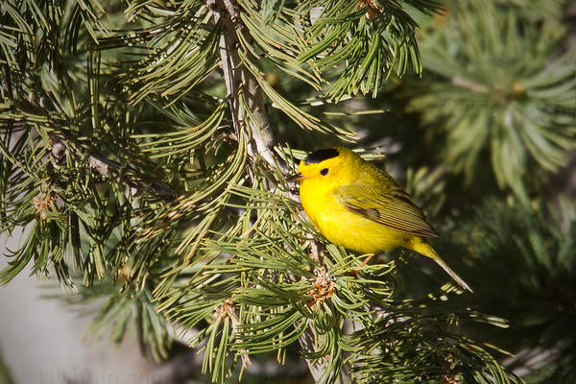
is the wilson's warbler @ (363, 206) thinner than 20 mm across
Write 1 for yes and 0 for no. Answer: 0
